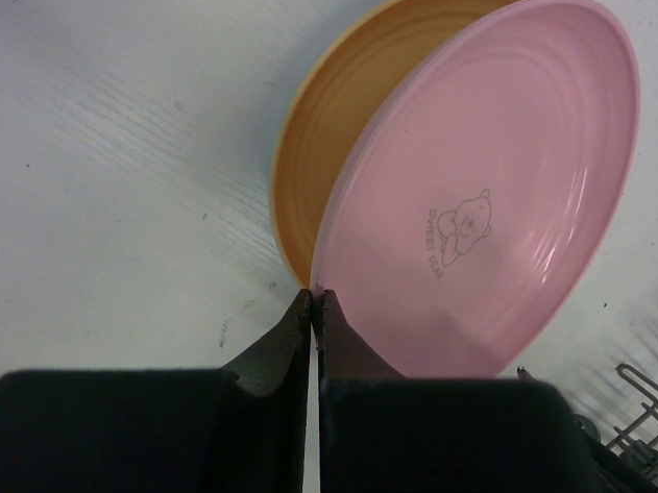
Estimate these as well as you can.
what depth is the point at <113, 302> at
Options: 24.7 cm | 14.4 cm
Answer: 24.7 cm
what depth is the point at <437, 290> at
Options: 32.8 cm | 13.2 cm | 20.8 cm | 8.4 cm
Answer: 20.8 cm
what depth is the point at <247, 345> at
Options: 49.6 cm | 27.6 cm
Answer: 27.6 cm
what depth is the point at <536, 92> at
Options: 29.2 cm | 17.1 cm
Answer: 17.1 cm
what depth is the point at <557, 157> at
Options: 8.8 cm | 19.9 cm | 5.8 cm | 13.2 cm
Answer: 19.9 cm
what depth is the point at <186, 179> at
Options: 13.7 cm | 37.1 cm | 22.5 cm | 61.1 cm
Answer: 22.5 cm
